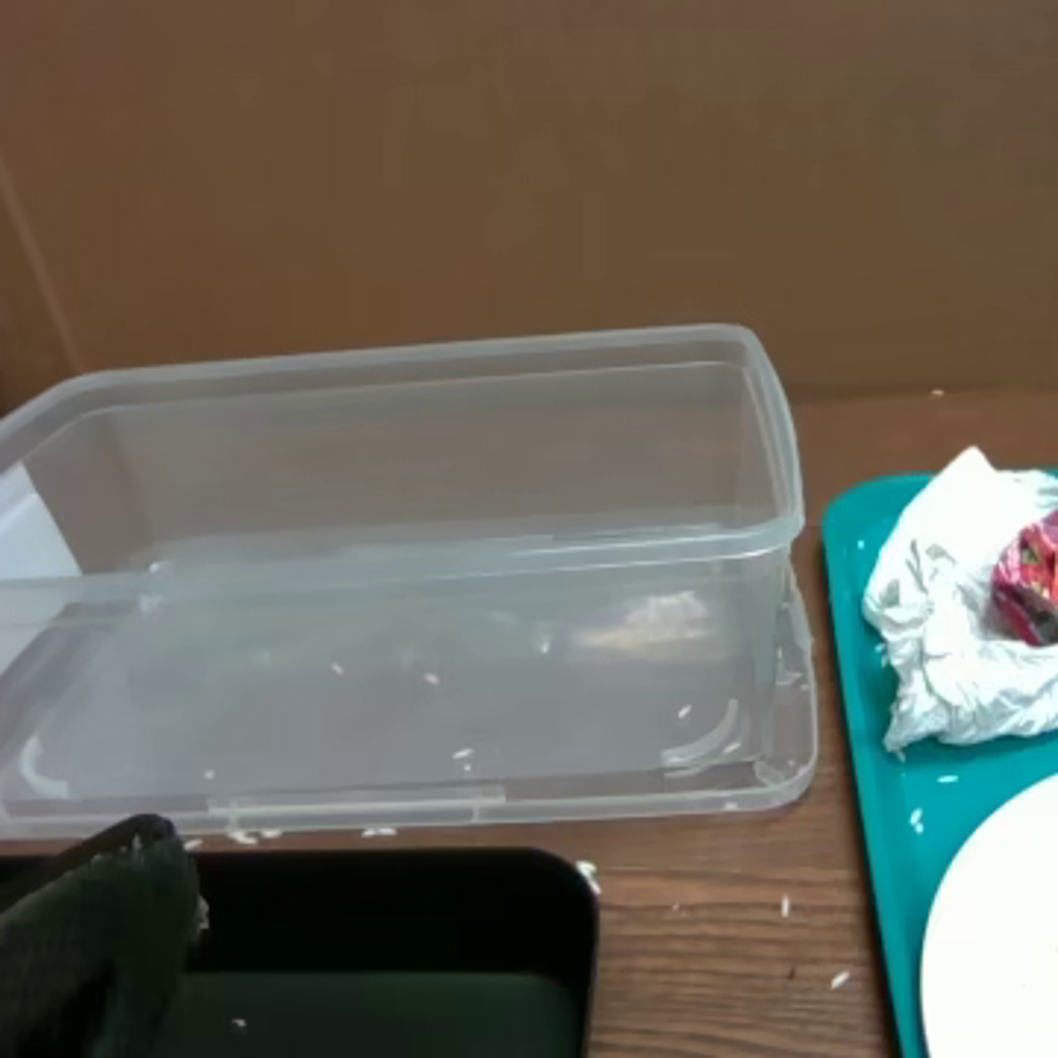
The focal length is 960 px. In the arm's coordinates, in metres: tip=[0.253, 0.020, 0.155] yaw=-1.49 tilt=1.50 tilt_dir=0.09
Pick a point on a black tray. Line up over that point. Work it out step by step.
Black tray: at (374, 953)
Spot straight below the gripper: below the image
Offset right in the image ≈ -0.089 m
Offset up in the image ≈ 0.110 m
Image right, in the arm's axes = (cos(yaw), sin(yaw)) = (cos(-1.49), sin(-1.49)) = (0.081, -0.997)
Image up, in the arm's axes = (-sin(yaw), cos(yaw)) = (0.997, 0.081)
Move = offset right * image right + offset up * image up = -0.089 * (0.081, -0.997) + 0.110 * (0.997, 0.081) = (0.102, 0.098) m
New position = tip + move = (0.253, 0.020) + (0.102, 0.098) = (0.355, 0.118) m
Length of the move = sqrt(0.102^2 + 0.098^2) = 0.141 m
Lined up to begin with (within 0.02 m)? 0.141 >= 0.02, so no
